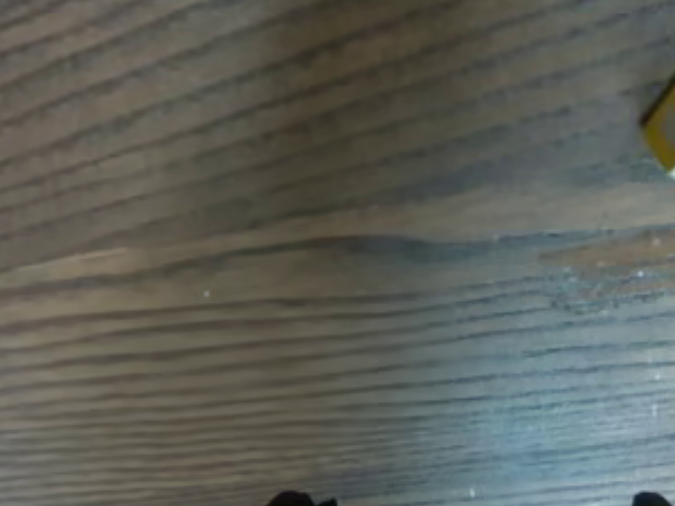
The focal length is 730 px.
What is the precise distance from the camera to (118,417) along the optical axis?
0.669ft

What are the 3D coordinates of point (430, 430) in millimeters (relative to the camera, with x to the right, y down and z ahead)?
(24, 46, 186)

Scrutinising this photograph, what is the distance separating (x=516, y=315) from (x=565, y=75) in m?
0.056

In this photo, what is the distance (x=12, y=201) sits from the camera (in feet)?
0.600

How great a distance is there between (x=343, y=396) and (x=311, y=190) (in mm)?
55

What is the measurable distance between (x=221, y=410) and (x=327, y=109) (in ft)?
0.281

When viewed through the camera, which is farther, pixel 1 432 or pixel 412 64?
pixel 1 432

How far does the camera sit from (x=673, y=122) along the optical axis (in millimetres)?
129

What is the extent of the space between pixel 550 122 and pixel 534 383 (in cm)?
6.5

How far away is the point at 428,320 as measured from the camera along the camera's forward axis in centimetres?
17.3

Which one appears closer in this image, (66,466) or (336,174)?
(336,174)

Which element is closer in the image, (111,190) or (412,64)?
(412,64)

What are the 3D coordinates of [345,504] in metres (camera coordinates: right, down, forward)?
(0.003, 0.069, 0.202)

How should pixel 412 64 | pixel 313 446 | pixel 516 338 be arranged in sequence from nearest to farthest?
pixel 412 64, pixel 516 338, pixel 313 446

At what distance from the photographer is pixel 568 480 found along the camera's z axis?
0.184m

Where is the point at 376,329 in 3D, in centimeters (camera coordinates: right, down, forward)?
(1.0, 1.8, 17.7)

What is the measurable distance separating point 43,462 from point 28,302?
0.051 meters

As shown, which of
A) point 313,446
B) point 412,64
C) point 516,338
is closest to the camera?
point 412,64

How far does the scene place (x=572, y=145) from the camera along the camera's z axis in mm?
149

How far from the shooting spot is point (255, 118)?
16.2 cm

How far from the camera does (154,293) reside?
0.186m

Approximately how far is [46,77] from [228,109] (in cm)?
4.0

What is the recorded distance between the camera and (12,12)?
16.4cm
